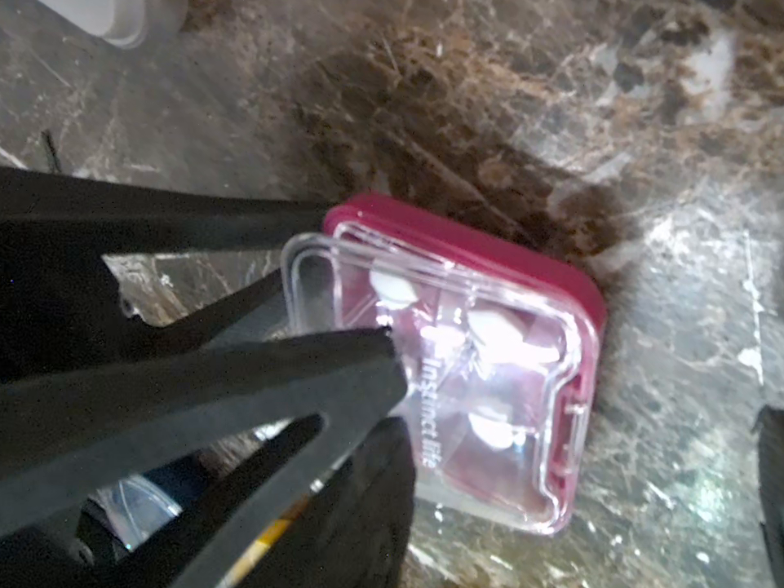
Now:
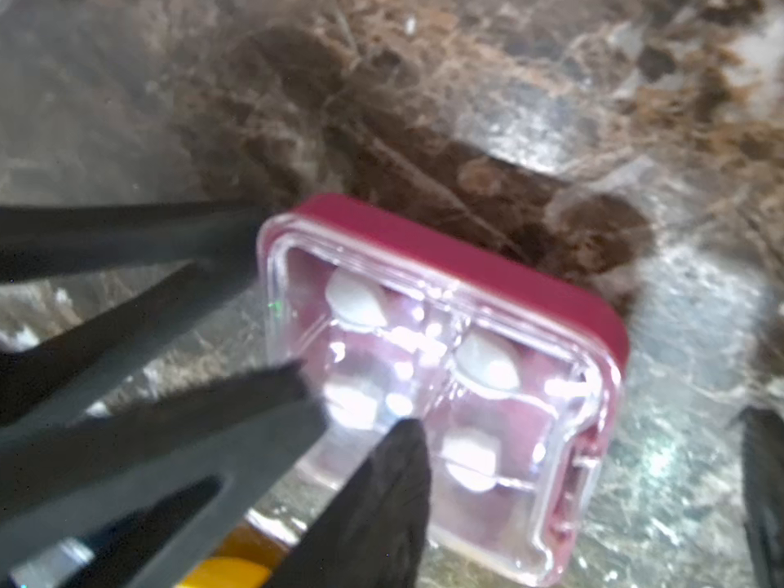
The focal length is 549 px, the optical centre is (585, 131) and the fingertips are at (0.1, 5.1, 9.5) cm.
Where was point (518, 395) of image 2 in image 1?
[521, 360]
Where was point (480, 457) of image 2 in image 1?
[496, 420]
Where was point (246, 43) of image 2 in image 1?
[315, 67]
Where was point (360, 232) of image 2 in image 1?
[393, 224]
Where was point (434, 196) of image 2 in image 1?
[459, 189]
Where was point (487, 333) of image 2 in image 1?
[495, 306]
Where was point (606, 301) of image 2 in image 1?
[596, 278]
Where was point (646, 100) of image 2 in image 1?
[622, 107]
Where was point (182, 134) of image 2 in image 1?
[264, 141]
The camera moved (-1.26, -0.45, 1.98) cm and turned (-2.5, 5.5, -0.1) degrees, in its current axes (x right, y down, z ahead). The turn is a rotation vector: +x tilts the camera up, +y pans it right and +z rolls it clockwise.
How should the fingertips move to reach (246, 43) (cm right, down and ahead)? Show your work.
In image 1: (315, 67)
Lens distortion: small
Corrected for the turn = (315, 67) rotated by (2.5, -5.5, 0.1) degrees = (244, 38)
Parallax in y = 38 - 43 = -5 px, too small to triangulate
Depth by eye ≈ 10.5 cm
Right of the camera = (x - centre x) · depth / focal length = (246 - 585) · 10.5 / 549 = -6.5 cm
Down from the camera = (y - centre y) · depth / focal length = (43 - 131) · 10.5 / 549 = -1.7 cm
From the fingertips = (right, down, depth) - fingertips = (-6.5, -1.7, 10.5) - (0.1, 5.1, 9.5) = (-6.6, -6.8, 1.0) cm
Between the fingers? no
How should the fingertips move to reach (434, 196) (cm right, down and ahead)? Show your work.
In image 1: (459, 189)
Lens distortion: small
Corrected for the turn = (459, 189) rotated by (2.5, -5.5, 0.1) degrees = (403, 166)
Parallax in x = 403 - 434 = -31 px
Pixels from centre = 403 - 585 = -182 px
Depth = (focal length · move right - pixels from centre · move ahead) / parallax = (549 · (-1.26) - (-182) · 1.98) / (-31) = (-691.74 - (-360.36)) / (-31) = -331.38 / (-31) = 10.7 cm
Right of the camera = (x - centre x) · depth / focal length = (434 - 585) · 10.7 / 549 = -2.9 cm
Down from the camera = (y - centre y) · depth / focal length = (196 - 131) · 10.7 / 549 = 1.3 cm
From the fingertips = (right, down, depth) - fingertips = (-2.9, 1.3, 10.7) - (0.1, 5.1, 9.5) = (-3.0, -3.8, 1.2) cm
Between the fingers? no
